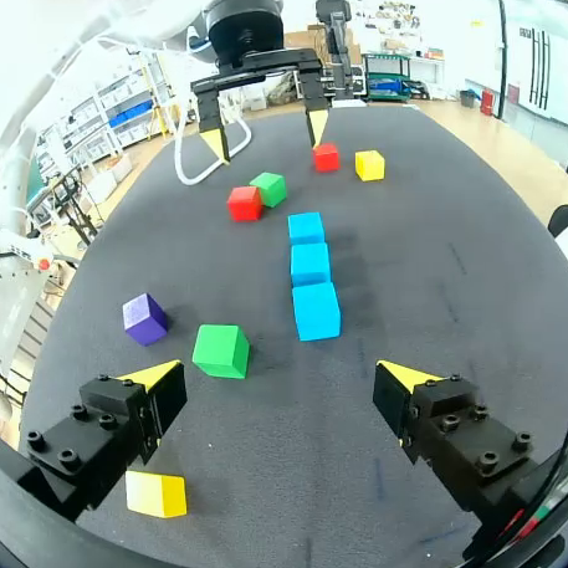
Scanning the image from left to right, is the purple cube located at <144, 318> passed before the red cube located at <244, 201>?
Yes.
Scanning upward from the bottom edge of the image, which of the purple cube located at <144, 318> or the green cube located at <271, 183> do you hit last?
The green cube.
Which of the blue cube located at <318, 316> or the green cube located at <271, 183> leaves more empty space between itself and the top of the image?
The blue cube.
Reading the photo right to left like a line of Arabic text, do you come to the purple cube located at <144, 318> after or before the photo's centre?
After.
Swiping on a touchscreen showing this image from the yellow cube located at <371, 164> straight over to the green cube located at <271, 183>, would the swipe go right or left?
Left.
To help a person at the camera spot the green cube located at <271, 183>, should I tell them it's right or left of the yellow cube located at <371, 164>?
Left.
